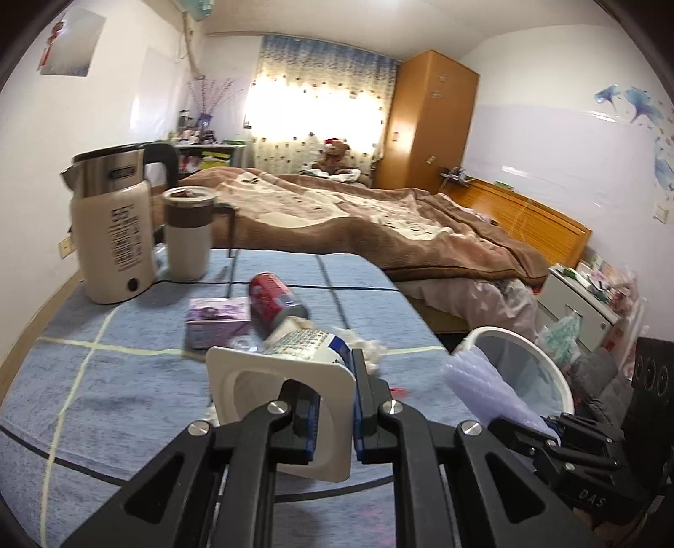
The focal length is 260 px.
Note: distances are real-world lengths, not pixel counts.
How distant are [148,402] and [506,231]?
187.2cm

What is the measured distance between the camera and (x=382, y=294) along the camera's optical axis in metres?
0.45

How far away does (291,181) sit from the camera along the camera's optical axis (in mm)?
1686

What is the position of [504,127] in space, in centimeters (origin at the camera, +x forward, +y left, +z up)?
(142.4, -137.0, 129.9)

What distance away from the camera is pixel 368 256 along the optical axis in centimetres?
71.2

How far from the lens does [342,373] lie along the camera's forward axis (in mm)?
87

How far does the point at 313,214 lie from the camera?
979 mm

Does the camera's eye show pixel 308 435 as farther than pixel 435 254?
No

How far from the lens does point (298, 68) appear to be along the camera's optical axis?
6.362 ft

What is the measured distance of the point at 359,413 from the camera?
7.9 centimetres

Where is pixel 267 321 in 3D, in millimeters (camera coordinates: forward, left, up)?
(291, 76, -36)

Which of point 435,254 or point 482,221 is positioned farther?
point 482,221

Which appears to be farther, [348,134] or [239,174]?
[348,134]

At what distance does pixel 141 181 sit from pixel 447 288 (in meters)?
0.80

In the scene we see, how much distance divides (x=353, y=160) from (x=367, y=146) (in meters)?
0.23

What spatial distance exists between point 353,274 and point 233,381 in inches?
15.74

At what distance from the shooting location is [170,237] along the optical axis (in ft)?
1.06

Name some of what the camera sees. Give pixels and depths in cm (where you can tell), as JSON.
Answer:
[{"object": "red drink can", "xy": [272, 301], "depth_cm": 29.4}, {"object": "white square plastic cup", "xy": [338, 400], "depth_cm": 8.5}, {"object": "lidded mug", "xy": [188, 232], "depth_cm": 32.4}, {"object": "bed", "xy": [421, 227], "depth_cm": 114.9}, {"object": "electric kettle", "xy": [112, 227]}, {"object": "small purple box", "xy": [217, 320], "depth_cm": 25.1}]
